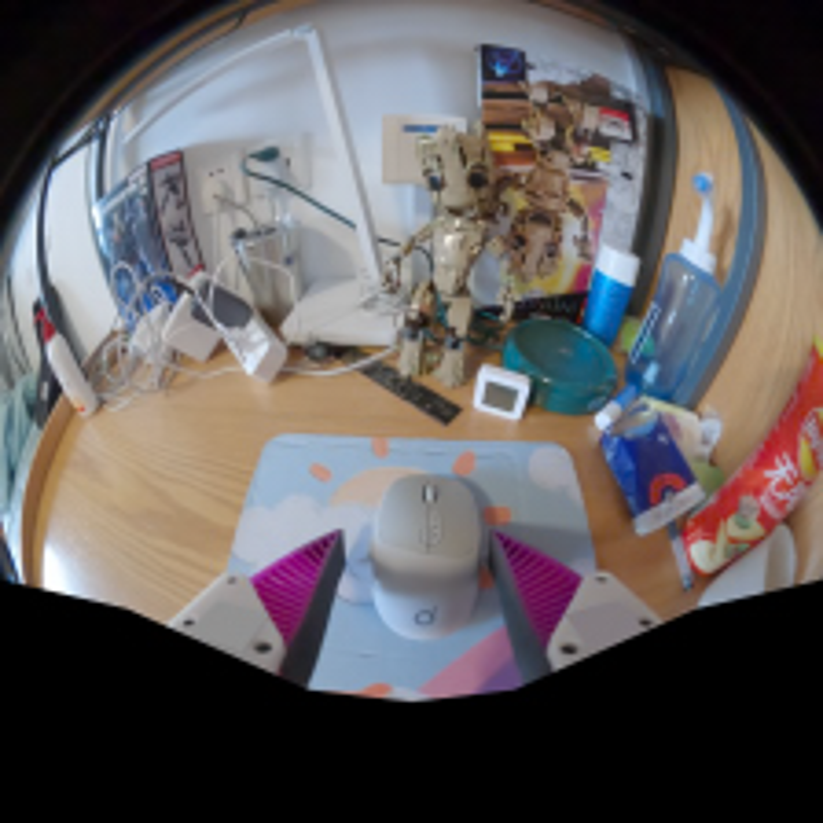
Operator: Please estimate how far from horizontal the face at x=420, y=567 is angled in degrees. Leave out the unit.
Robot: 16
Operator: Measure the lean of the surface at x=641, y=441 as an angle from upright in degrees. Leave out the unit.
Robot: 80
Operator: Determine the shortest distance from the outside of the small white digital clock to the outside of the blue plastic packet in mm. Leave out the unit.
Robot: 74
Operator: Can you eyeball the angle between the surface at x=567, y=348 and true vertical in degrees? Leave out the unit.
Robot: 79
